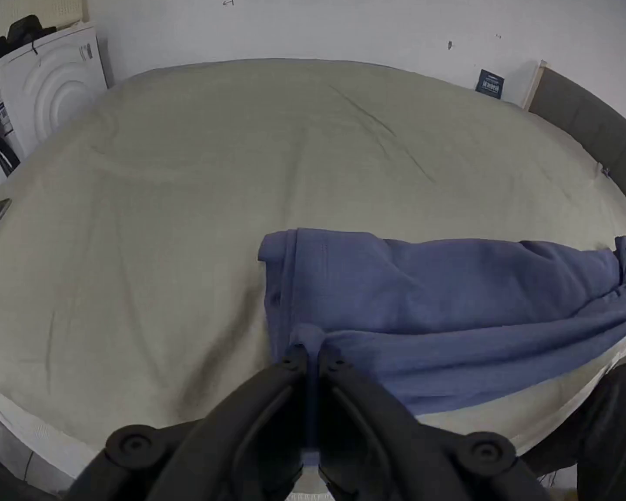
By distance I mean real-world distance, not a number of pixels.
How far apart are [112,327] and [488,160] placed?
0.521 metres

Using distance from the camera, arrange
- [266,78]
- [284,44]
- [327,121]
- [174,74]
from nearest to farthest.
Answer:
[327,121], [266,78], [174,74], [284,44]

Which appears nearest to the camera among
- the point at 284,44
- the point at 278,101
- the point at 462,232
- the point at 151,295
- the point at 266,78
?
the point at 151,295

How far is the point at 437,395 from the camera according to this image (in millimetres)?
125

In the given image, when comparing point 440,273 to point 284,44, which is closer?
point 440,273

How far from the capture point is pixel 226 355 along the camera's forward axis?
0.139 meters

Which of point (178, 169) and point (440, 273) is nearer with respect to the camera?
point (440, 273)

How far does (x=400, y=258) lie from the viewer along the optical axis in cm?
17.0

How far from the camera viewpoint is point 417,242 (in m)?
0.203

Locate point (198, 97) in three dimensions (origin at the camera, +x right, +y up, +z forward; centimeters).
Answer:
(-23.8, 31.6, 41.0)

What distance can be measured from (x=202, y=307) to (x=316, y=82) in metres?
0.550

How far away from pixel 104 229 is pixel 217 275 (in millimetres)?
142

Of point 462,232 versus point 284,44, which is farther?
point 284,44

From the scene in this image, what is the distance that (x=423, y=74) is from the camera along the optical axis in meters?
0.882

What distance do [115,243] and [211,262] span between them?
4.07 inches

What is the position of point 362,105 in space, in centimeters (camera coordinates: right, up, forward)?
(9.0, 26.7, 39.7)

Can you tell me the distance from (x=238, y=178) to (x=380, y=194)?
0.144m

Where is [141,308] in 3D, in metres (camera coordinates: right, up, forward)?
(-0.125, -0.043, 0.149)

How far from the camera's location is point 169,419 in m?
0.112

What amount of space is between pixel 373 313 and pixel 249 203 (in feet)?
0.471

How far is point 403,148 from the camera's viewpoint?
0.304 meters

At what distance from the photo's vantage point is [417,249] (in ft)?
0.573

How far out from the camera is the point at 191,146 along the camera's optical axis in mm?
276
